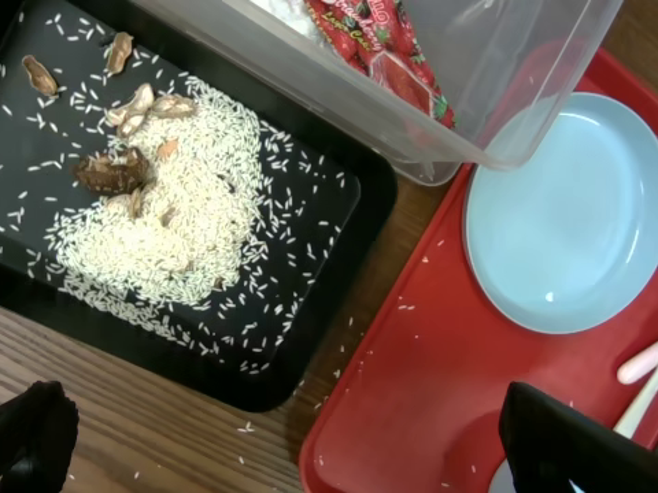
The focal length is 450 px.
Query: In this image, which is closer: the black bin at (302, 329) or the blue plate at (569, 212)?
Result: The black bin
Query: Looking at this photo, what's the depth of the red tray at (425, 358)?
Result: 14 inches
Query: Can you measure the black bin at (302, 329) to the blue plate at (569, 212)?
Result: 9 inches
Query: Between the red tray at (425, 358) and the red wrapper at (377, 49), how far is it?
Result: 9 inches
Query: Please report how much more distance separates the camera from the surface at (614, 199) than from the red wrapper at (377, 49).
Result: 4 inches
